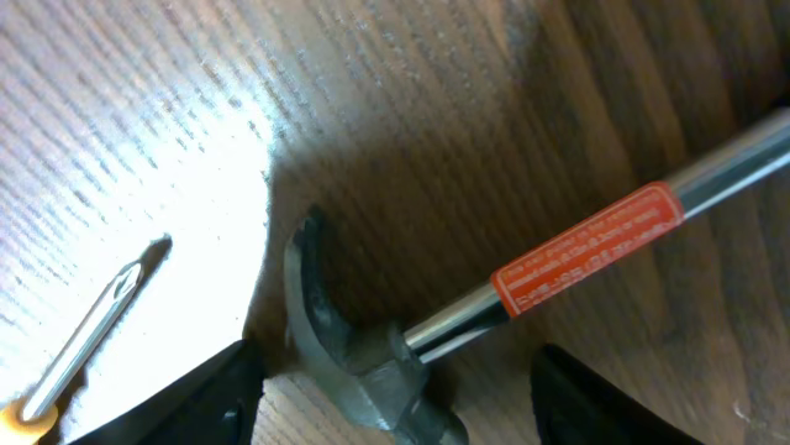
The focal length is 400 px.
Question: Would pulling the screwdriver @ (x=29, y=414) to the right bring it closer to the centre of the photo?
Options: no | yes
Answer: yes

Question: Which way should the camera pan to bring the screwdriver @ (x=29, y=414) to the middle of the frame: right or left?
Options: left | right
Answer: left

